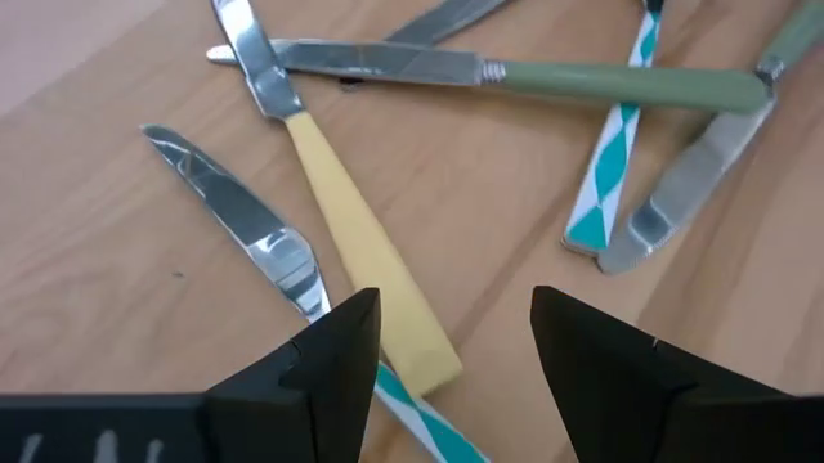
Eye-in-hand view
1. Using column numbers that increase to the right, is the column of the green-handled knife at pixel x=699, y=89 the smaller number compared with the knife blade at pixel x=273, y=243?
No
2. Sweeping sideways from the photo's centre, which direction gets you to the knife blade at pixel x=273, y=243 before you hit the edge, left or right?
Left
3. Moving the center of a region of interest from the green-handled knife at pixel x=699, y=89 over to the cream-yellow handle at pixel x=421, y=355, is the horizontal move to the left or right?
Left
